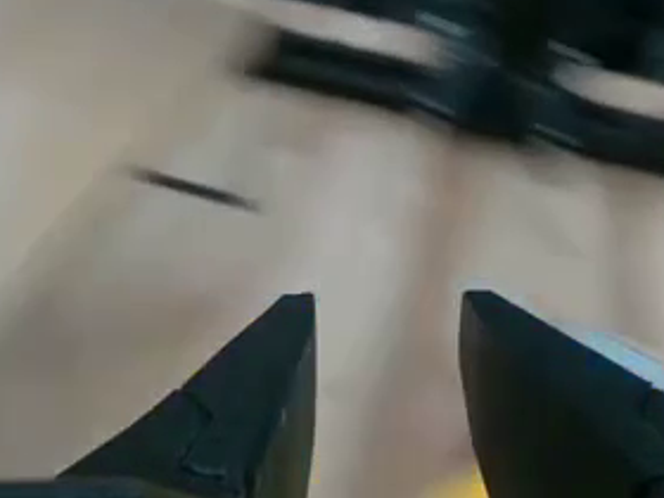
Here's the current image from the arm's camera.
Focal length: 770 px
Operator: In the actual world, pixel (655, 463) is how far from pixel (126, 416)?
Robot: That's roughly 0.378 m.
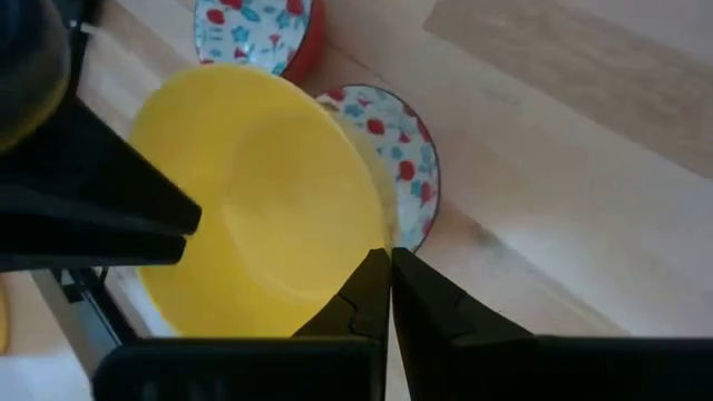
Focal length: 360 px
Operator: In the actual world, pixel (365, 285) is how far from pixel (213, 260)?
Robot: That's roughly 0.116 m.
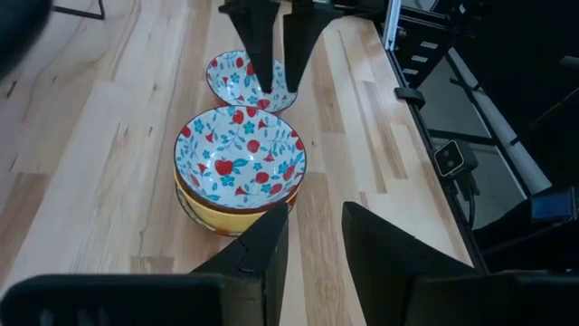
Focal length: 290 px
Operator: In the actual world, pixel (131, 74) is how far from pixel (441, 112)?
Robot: That's roughly 2.095 m.
